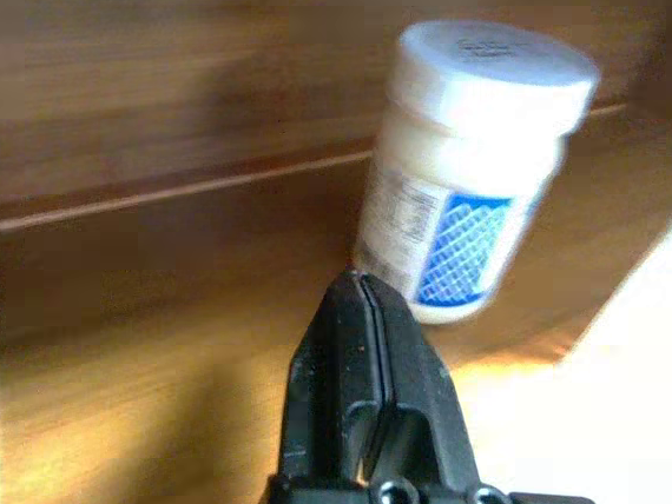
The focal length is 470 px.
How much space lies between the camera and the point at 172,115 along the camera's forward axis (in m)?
0.208

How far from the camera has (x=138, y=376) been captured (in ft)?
0.484

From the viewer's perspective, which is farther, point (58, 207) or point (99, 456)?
point (58, 207)

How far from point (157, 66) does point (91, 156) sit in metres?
0.049

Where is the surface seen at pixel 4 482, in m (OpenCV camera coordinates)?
(-0.088, 0.061, 0.119)

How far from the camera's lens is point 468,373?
160 millimetres

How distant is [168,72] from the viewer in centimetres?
19.5

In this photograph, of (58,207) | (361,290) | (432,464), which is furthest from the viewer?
(58,207)

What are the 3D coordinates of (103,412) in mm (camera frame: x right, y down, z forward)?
(-70, 48, 136)

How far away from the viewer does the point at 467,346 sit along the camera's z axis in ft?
0.554

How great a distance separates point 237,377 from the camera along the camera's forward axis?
149mm

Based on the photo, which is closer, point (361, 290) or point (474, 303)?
point (361, 290)

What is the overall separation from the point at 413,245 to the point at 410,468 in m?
0.091

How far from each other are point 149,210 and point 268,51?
9.2cm

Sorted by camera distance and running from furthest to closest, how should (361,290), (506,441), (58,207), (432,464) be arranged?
(58,207) > (506,441) > (361,290) > (432,464)

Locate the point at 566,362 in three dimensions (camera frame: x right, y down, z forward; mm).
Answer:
(83, 40, 169)

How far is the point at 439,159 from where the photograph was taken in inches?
5.33

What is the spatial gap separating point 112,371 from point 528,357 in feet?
0.471

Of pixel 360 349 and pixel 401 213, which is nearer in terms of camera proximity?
pixel 360 349

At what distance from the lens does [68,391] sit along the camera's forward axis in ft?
0.462

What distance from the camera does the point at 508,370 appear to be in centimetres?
16.3

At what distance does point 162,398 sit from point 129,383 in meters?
0.013
